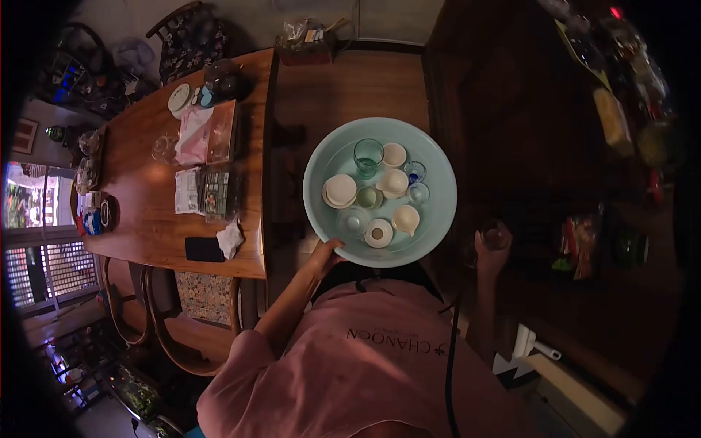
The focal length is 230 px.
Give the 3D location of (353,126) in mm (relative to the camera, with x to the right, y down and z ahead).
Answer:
(13, -246, 575)

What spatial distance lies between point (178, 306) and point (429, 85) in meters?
2.013

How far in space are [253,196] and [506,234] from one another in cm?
67.7

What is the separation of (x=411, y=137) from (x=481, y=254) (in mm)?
355

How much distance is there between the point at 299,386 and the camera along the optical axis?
0.565 ft

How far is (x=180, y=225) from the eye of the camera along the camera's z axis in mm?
619

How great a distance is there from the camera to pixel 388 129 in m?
0.581

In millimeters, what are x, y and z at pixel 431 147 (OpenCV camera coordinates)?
(224, -190, 559)

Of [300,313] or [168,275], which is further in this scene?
[168,275]

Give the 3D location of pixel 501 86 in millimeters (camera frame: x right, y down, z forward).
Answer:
(862, -738, 881)

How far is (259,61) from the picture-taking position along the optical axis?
1.981ft

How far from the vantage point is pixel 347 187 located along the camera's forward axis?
61.2 cm

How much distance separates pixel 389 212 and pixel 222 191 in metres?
0.478

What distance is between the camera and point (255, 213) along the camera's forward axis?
2.036 feet

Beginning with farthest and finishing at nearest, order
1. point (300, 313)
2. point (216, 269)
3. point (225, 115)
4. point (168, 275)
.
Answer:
point (168, 275)
point (216, 269)
point (225, 115)
point (300, 313)

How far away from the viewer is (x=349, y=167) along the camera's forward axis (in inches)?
26.79

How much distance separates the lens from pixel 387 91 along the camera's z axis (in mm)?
1721

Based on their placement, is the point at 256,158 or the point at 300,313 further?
the point at 256,158

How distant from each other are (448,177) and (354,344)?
477 mm

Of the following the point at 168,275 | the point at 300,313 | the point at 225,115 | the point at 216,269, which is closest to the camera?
the point at 300,313

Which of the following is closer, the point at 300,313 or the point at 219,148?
the point at 300,313

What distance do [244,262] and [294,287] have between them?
0.871 feet

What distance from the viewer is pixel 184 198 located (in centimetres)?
53.3
